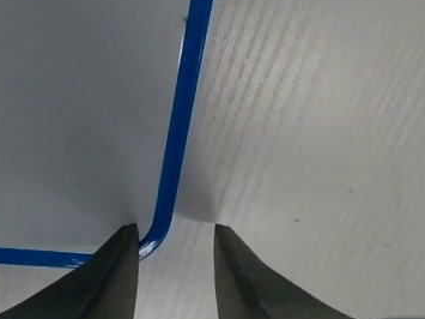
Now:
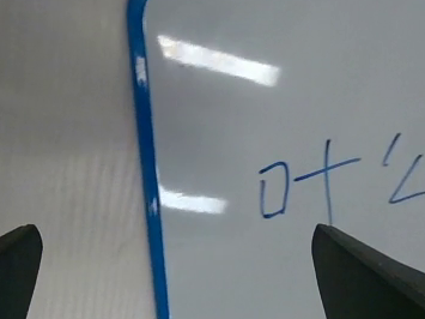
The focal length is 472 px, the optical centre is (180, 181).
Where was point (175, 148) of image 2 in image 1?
out of view
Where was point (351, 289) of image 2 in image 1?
on the gripper
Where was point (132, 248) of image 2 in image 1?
out of view
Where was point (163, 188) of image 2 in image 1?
out of view
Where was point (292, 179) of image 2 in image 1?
out of view
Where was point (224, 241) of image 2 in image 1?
out of view
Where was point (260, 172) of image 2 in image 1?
out of view
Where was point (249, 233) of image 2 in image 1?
out of view
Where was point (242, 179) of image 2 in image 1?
out of view
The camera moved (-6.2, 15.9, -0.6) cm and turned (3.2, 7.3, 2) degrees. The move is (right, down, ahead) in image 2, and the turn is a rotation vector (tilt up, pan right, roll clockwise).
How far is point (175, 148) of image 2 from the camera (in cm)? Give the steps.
In image 1: out of view, so can't triangulate
Depth ≈ 20.0 cm
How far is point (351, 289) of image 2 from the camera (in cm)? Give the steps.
In image 1: it moves with the camera, so can't triangulate
Depth ≈ 11.7 cm
